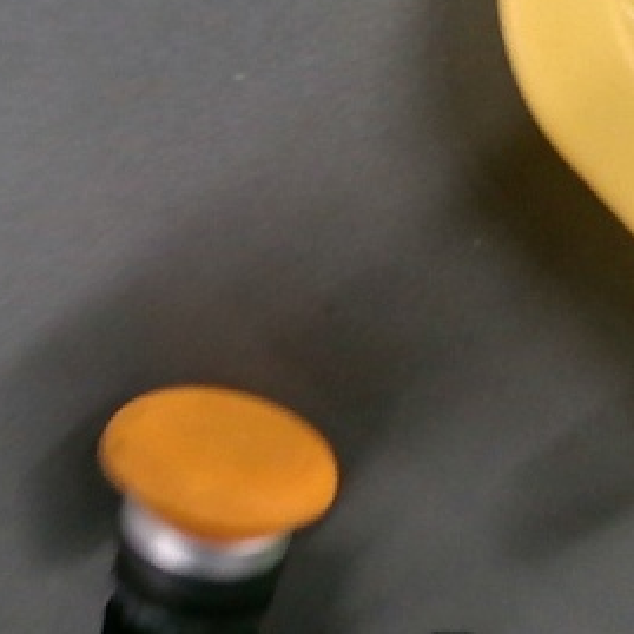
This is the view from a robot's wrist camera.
How far is the yellow button located at [218, 460] from me, looking through this camera? I need it in millimeters. No need to be exact. 146 mm
narrower than 80 mm, the yellow button located at [218, 460]? (yes/no) yes
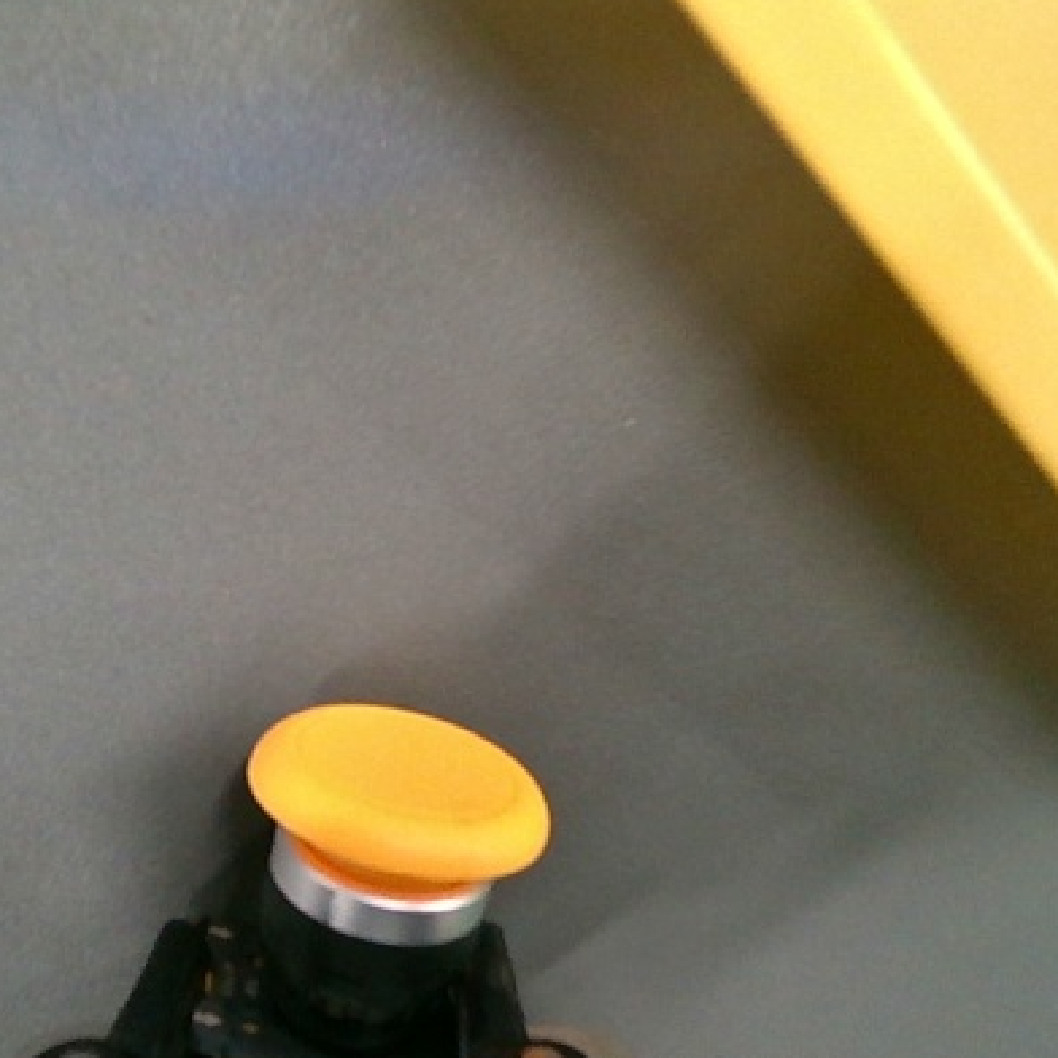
How far is the yellow button from me, looking through this camera? I need it in millimeters. No need to be exact. 134 mm
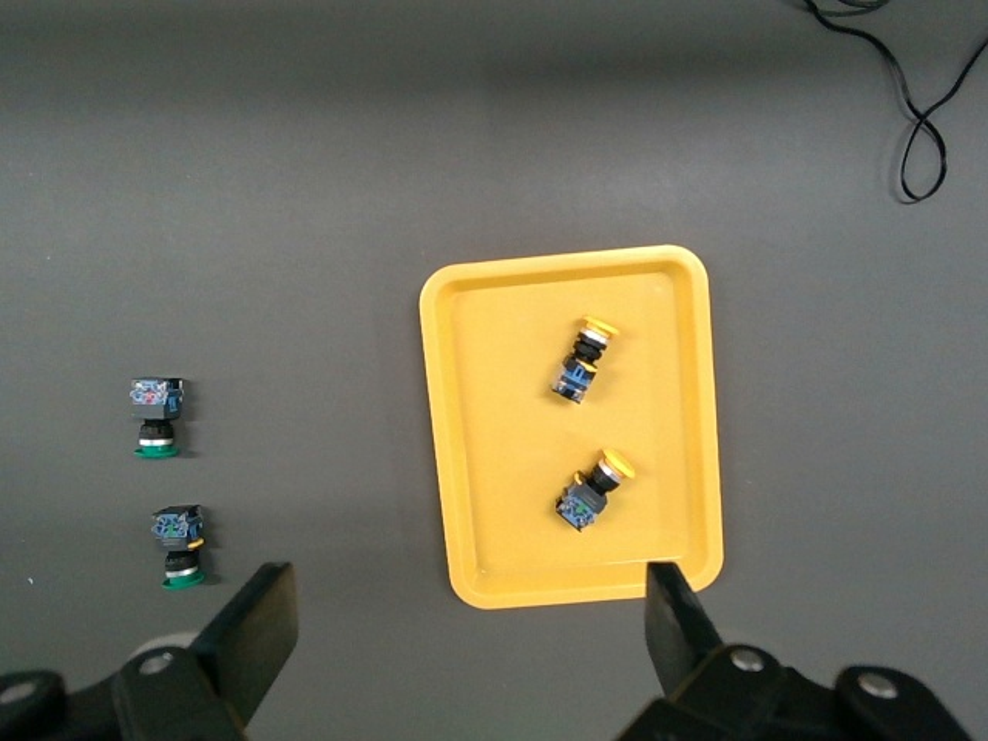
How far is the yellow tray from me, looking through this camera? I need it in millimeters. No need to be exact. 581 mm
